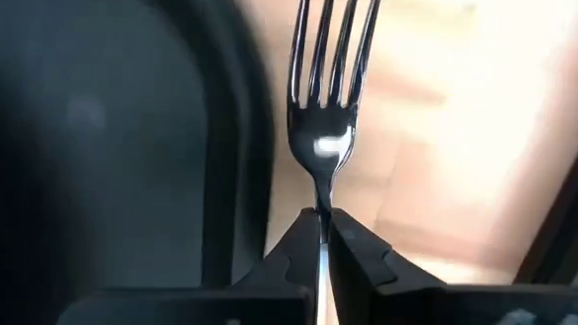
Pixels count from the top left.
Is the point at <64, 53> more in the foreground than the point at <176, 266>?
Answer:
Yes
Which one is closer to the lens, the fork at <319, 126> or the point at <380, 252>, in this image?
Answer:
The point at <380, 252>
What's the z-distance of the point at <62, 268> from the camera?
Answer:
Around 5 inches
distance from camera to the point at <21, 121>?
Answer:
Around 4 inches
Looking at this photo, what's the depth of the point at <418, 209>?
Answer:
Around 5 inches
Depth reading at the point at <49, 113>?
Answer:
Around 4 inches
